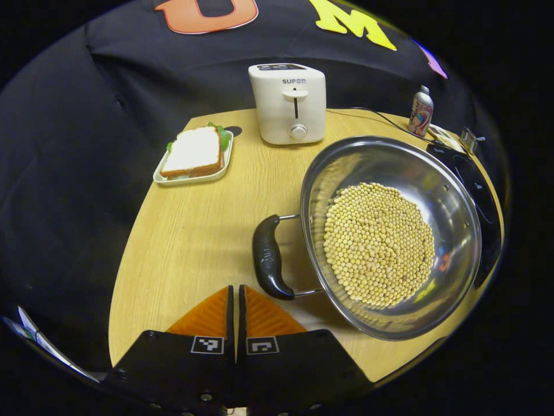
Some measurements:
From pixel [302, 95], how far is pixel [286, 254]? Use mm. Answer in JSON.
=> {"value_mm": 260}
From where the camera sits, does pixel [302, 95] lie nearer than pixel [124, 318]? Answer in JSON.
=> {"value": false}
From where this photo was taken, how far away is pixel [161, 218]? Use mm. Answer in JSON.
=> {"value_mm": 243}
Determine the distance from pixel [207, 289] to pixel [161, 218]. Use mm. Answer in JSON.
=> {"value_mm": 150}
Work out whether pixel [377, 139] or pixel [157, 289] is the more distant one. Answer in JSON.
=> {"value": "pixel [377, 139]"}
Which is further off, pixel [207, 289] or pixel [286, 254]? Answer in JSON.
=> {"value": "pixel [286, 254]"}
